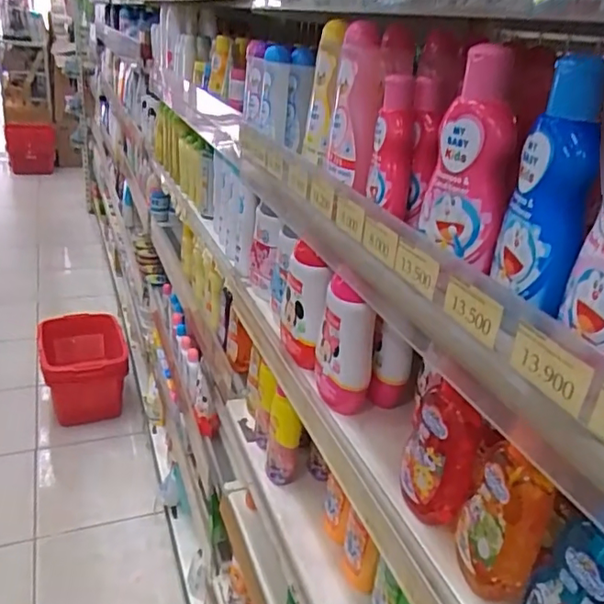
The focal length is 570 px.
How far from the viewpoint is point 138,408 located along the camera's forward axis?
205.9cm

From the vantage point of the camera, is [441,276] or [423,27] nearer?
[441,276]

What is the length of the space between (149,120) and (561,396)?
1.486m

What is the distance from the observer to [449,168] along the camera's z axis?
1.252 ft

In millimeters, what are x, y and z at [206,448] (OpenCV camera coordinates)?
(-194, 299, 1167)

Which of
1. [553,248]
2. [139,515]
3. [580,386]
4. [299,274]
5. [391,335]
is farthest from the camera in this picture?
[139,515]

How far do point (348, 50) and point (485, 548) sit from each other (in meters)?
0.438

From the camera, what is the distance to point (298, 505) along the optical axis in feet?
2.505

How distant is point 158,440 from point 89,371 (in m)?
0.395

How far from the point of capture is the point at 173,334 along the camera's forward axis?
4.613ft

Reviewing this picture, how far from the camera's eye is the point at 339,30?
560mm

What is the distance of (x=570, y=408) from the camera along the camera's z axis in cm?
28.3

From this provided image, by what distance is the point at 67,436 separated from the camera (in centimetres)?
208.2

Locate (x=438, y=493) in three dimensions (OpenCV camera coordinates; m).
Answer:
(0.111, 0.155, 0.463)

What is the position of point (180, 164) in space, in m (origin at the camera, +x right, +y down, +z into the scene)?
(-0.289, -0.326, 1.354)

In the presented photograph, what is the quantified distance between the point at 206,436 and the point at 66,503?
2.865 ft

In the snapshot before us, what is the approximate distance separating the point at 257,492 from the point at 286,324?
0.261m

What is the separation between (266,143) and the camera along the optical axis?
723mm

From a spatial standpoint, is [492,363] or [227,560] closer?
[492,363]

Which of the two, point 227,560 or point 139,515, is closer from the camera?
point 227,560

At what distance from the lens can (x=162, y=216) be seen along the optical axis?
5.485 feet

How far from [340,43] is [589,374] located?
41.4cm

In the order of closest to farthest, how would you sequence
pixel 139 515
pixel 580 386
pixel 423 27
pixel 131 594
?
pixel 580 386
pixel 423 27
pixel 131 594
pixel 139 515
